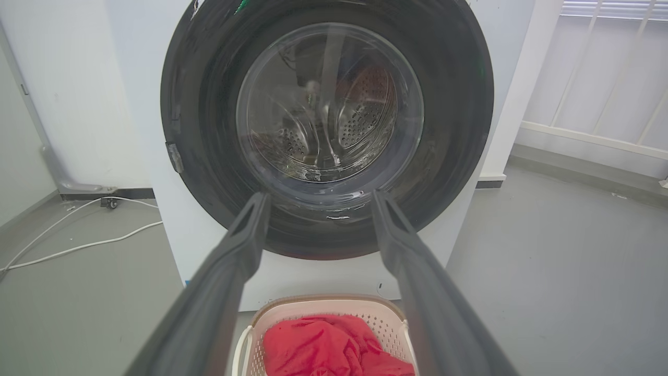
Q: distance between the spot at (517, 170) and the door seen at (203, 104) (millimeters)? Approx. 1729 millimeters.
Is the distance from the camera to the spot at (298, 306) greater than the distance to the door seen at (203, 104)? Yes.
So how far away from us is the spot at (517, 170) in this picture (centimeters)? Approx. 150.6 centimeters.
